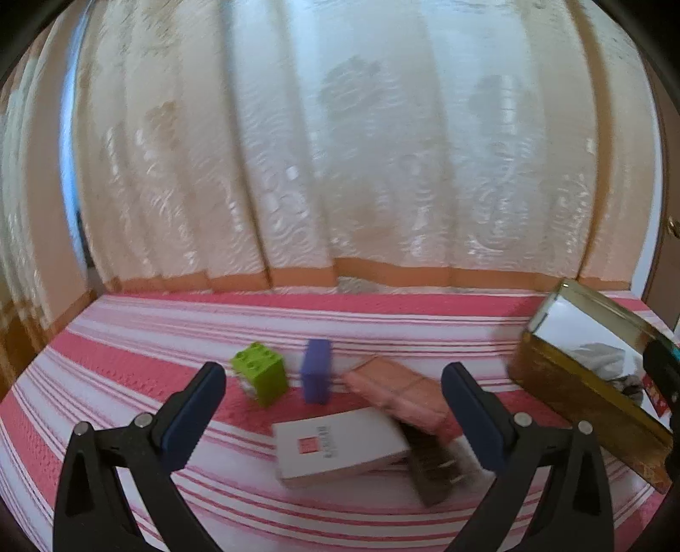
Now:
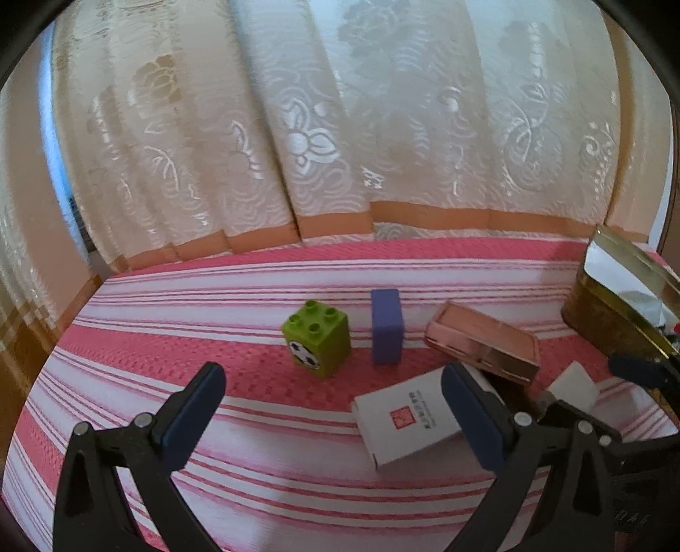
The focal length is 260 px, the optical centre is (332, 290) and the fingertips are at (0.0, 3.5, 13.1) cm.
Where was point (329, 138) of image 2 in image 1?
[298, 199]
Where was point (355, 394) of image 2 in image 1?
[276, 422]
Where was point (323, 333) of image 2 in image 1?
[258, 370]
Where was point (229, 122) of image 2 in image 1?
[216, 177]
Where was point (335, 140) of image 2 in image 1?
[304, 201]
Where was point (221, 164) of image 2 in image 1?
[207, 214]
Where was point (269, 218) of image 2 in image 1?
[245, 266]
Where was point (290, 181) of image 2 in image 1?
[264, 236]
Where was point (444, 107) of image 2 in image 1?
[407, 171]
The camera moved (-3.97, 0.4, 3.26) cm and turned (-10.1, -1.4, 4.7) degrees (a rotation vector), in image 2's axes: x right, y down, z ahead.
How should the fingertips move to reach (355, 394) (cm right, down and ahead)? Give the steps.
Match in image 1: (276, 422)
Lens distortion: too large to triangulate
Estimated depth ≈ 16.0 cm
Right of the camera ≈ 1.5 cm
Down from the camera ≈ 6.8 cm
Offset = (right, down, depth) − fingertips = (1.5, 6.8, 16.0) − (0.0, 3.5, 13.1) = (1.5, 3.3, 2.9) cm
Is that point where the fingertips would close? no
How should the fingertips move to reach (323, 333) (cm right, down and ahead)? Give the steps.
Match in image 1: (258, 370)
Lens distortion: too large to triangulate
Estimated depth ≈ 15.5 cm
Right of the camera = (x − centre x) × depth / focal length = (323 − 332) × 15.5 / 260 = -0.5 cm
Down from the camera = (y − centre y) × depth / focal length = (333 − 290) × 15.5 / 260 = 2.6 cm
Offset = (right, down, depth) − fingertips = (-0.5, 2.6, 15.5) − (0.0, 3.5, 13.1) = (-0.5, -0.9, 2.4) cm
Is that point where the fingertips would close? no
